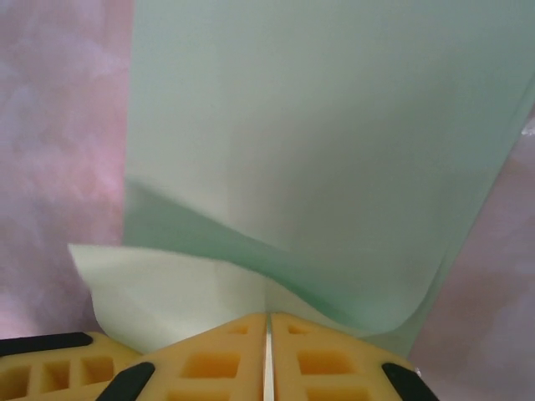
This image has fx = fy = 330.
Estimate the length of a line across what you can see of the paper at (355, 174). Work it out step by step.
Physical size ≈ 10.2 cm
Endpoints: (126, 174), (496, 174)
Apparent size = 496 - 126 = 370 px
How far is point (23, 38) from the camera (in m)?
0.113
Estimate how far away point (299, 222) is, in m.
0.081
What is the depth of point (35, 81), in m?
0.116
